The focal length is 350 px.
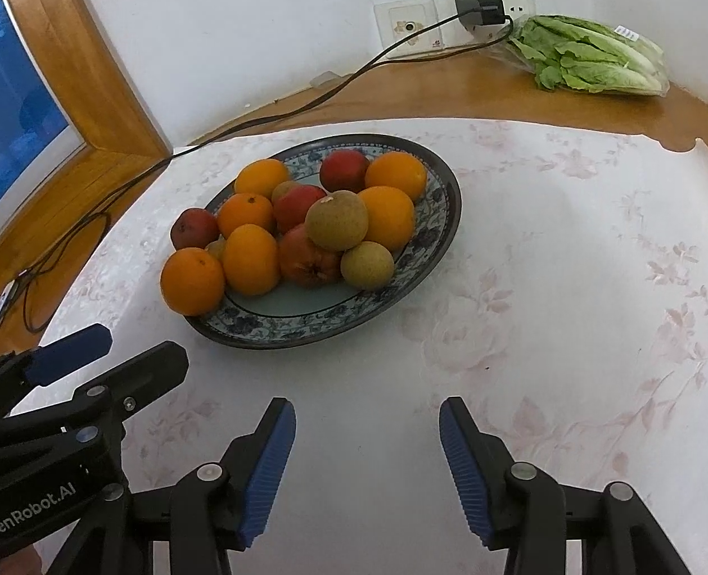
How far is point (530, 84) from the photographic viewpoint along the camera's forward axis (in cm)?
30.2

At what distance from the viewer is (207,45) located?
338 millimetres

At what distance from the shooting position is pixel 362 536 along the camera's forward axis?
0.346ft

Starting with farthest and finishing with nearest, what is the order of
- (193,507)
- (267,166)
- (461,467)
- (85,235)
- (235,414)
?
1. (85,235)
2. (267,166)
3. (235,414)
4. (461,467)
5. (193,507)

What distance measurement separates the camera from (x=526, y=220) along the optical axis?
176 mm

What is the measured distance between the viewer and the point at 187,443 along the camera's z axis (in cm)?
14.6

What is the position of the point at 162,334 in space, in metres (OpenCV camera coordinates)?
(-0.122, 0.027, 0.196)

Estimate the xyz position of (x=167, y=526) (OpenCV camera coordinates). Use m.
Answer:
(-0.045, 0.054, 0.058)

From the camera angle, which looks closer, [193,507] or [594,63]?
[193,507]

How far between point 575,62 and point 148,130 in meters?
0.53

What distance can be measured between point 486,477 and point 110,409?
0.11 m

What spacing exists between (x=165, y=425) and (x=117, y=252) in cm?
21.3

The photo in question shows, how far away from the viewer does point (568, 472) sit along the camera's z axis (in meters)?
0.10

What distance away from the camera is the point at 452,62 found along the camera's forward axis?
1.226 ft

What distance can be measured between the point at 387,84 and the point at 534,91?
0.17m

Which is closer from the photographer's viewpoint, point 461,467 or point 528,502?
point 528,502

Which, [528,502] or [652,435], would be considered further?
[652,435]

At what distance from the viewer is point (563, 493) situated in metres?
0.06

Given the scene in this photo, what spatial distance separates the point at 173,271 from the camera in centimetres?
15.8

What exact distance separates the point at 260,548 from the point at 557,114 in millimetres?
382

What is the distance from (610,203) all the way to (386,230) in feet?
0.48

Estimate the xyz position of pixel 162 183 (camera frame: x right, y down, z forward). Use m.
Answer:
(-0.223, -0.125, 0.349)

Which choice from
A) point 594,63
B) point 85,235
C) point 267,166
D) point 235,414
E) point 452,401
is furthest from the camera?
point 85,235
